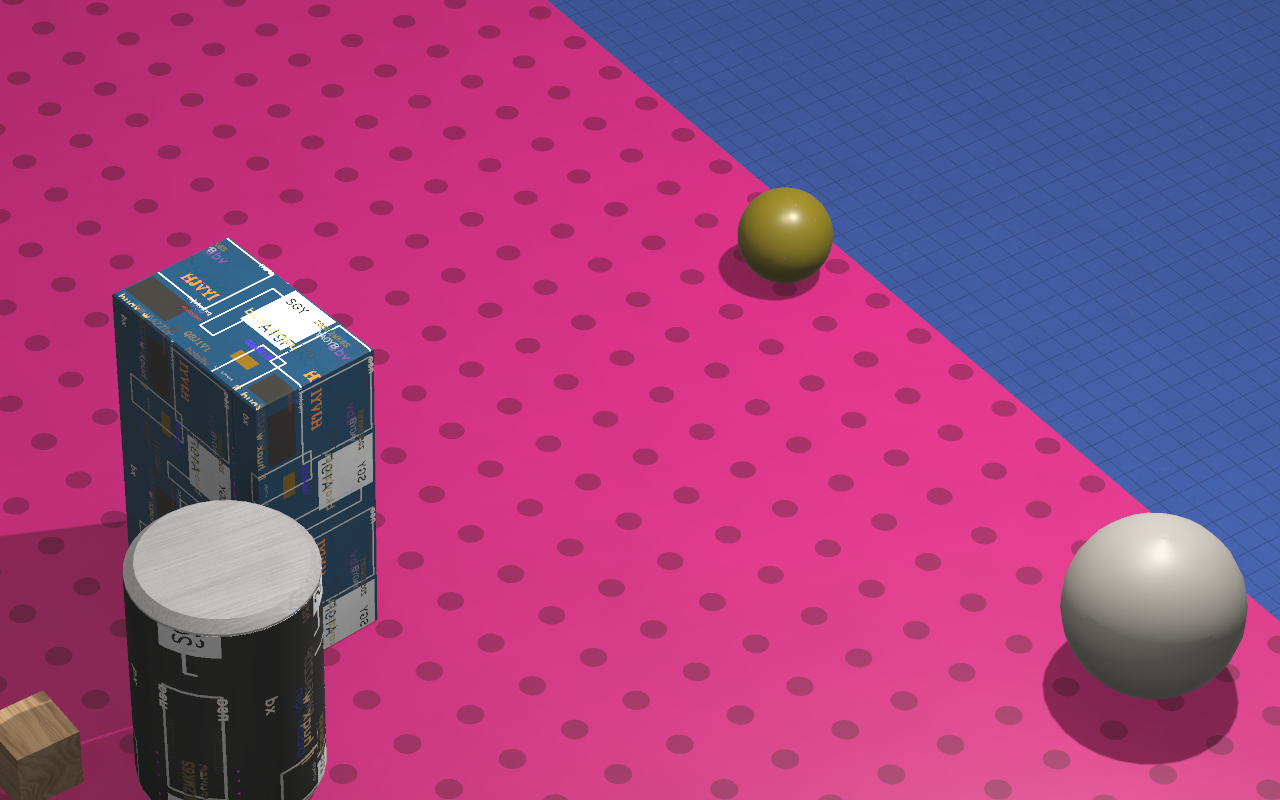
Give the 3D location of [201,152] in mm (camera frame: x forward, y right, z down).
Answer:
(1918, -203, -115)

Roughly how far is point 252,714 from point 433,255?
0.371 meters

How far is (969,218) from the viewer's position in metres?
2.916

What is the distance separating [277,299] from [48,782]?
0.676ft

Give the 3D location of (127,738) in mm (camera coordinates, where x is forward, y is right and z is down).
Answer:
(1624, -201, 133)

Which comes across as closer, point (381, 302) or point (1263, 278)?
point (381, 302)

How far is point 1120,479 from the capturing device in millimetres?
2706

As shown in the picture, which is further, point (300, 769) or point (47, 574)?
point (47, 574)

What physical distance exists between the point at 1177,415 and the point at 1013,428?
0.993 metres

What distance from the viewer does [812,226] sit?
183.1 centimetres

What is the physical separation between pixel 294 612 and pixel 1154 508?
1246 mm

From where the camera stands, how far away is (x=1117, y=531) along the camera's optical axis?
163.2 centimetres

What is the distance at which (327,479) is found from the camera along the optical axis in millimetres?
1610

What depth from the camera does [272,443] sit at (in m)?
1.575

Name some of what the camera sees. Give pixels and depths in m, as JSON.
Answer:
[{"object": "can", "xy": [226, 654], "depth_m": 1.523}, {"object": "ball", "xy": [1154, 606], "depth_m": 1.610}]

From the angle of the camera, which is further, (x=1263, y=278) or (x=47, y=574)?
(x=1263, y=278)

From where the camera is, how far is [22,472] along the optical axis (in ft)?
5.717

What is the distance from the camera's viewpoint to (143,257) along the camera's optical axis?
185.7cm
